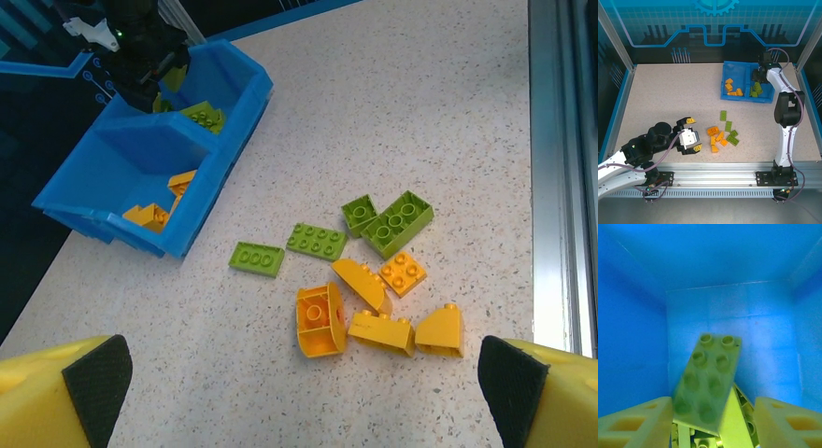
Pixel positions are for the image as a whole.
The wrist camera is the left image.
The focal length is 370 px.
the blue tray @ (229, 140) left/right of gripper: left
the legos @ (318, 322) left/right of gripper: right
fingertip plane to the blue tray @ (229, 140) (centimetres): 42.6
